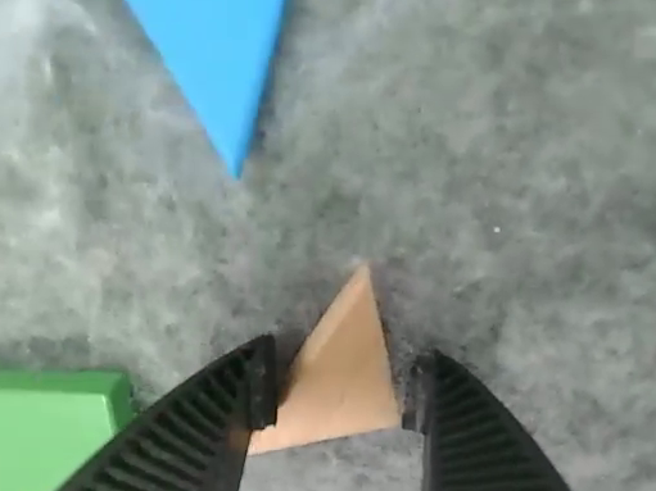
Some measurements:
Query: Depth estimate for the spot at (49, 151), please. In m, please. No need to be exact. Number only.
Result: 0.11
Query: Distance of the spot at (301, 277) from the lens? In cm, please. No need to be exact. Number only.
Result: 11
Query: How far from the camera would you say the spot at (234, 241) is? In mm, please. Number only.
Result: 112
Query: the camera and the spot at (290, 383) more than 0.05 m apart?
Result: Yes.
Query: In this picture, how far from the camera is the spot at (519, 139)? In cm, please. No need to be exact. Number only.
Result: 11
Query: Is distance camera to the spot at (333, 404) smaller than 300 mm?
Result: Yes.
